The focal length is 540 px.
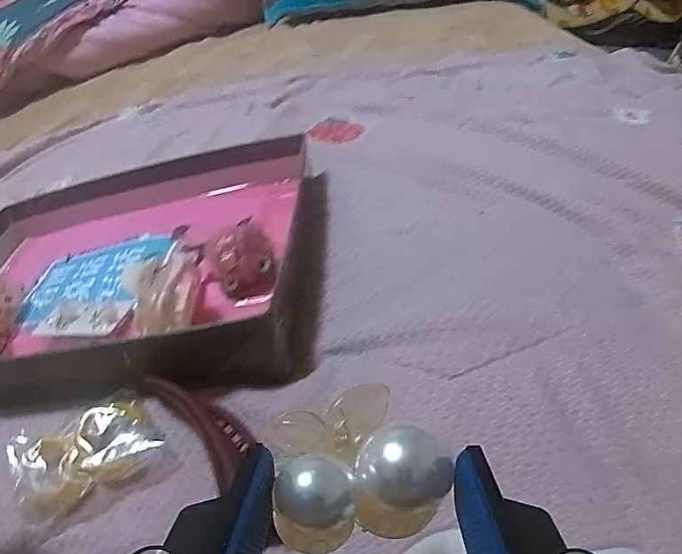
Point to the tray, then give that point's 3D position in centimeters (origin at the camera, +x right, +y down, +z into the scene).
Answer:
[87, 378], at (-13.1, 5.0, 25.5)

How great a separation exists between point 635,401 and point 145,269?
0.855ft

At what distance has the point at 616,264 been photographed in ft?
0.896

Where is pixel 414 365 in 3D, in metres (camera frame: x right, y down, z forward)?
(0.033, 0.040, 0.242)

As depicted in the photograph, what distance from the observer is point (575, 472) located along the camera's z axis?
184mm

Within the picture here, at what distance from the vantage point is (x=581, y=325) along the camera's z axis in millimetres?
243

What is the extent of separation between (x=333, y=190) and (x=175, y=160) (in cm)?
14.2

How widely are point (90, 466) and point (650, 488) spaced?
239 millimetres

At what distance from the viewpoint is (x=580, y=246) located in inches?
11.45

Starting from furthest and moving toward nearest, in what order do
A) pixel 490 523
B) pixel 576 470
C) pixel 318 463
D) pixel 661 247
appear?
pixel 661 247, pixel 576 470, pixel 318 463, pixel 490 523

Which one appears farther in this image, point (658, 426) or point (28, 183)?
point (28, 183)

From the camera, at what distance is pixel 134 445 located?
22.9 cm

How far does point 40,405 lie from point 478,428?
233 mm

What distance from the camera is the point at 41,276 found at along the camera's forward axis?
15.37 inches

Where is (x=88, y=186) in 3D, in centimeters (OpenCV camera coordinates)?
(-22.4, -8.4, 44.2)

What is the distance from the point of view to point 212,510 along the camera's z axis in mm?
91

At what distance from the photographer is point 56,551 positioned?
19.3 cm

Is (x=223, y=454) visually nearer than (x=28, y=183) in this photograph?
Yes
